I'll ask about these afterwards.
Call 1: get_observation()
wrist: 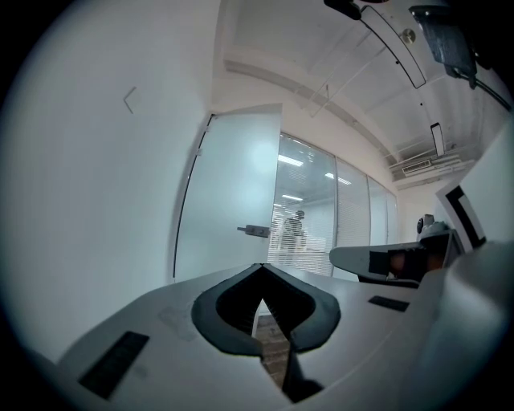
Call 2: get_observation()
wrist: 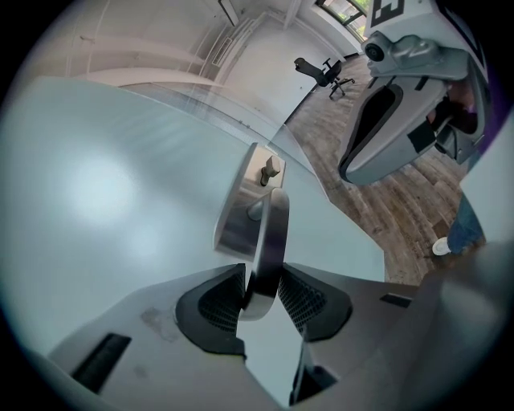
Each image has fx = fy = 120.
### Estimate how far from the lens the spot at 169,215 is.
32.3 cm

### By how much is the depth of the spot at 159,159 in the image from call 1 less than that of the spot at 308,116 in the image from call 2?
171.3 cm

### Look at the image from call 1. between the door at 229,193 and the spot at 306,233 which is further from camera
the spot at 306,233

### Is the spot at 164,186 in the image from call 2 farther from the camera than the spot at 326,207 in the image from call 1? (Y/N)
N

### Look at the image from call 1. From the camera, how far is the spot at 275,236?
130.0 cm

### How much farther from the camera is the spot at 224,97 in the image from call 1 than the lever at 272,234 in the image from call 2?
123.7 cm

